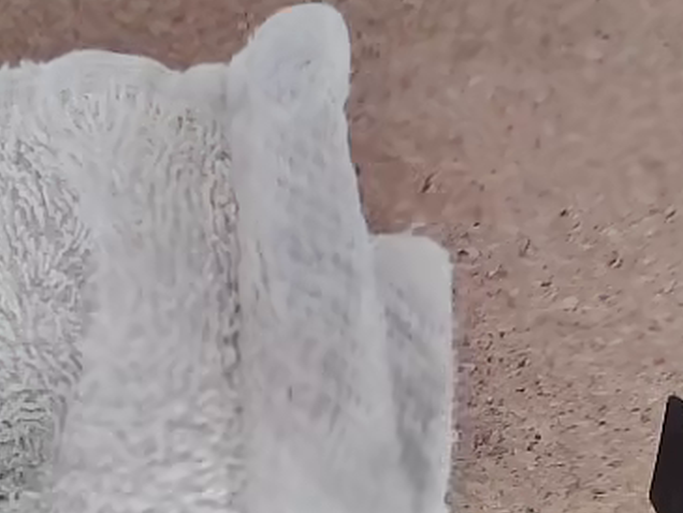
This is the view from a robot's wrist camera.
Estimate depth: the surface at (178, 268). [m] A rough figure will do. 0.14 m
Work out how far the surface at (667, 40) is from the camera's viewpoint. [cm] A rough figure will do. 15 cm
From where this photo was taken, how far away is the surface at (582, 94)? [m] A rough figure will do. 0.15 m
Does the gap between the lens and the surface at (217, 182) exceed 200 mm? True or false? false
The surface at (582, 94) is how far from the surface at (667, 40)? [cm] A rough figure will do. 2 cm
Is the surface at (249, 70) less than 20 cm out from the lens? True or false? true
